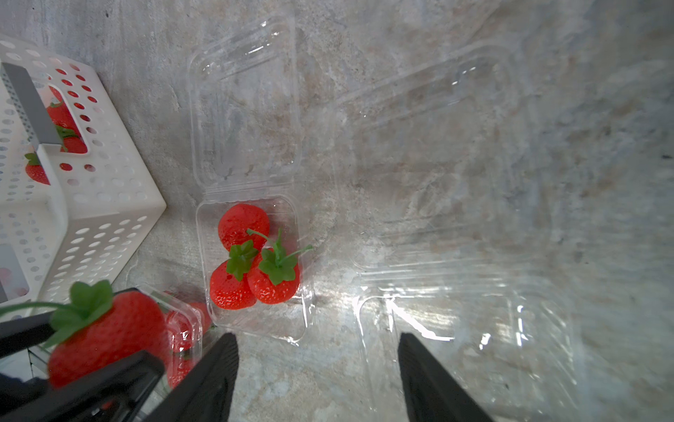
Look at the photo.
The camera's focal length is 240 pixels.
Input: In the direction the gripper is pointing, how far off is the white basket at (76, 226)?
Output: The white basket at (76, 226) is 9.9 centimetres ahead.
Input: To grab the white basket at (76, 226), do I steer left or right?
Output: left
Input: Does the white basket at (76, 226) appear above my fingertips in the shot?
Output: Yes.
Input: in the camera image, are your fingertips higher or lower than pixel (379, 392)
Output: In the camera image, the fingertips appear higher than pixel (379, 392).
